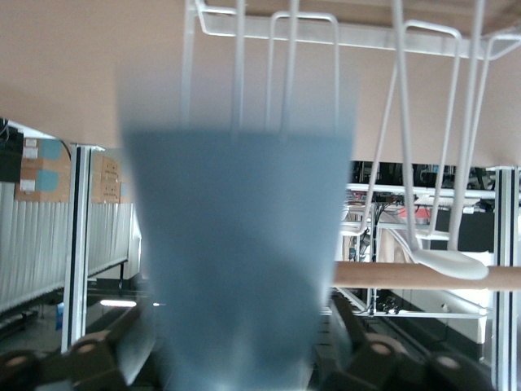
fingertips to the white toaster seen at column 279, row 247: No white toaster in view.
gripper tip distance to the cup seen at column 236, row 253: 2.8 in.
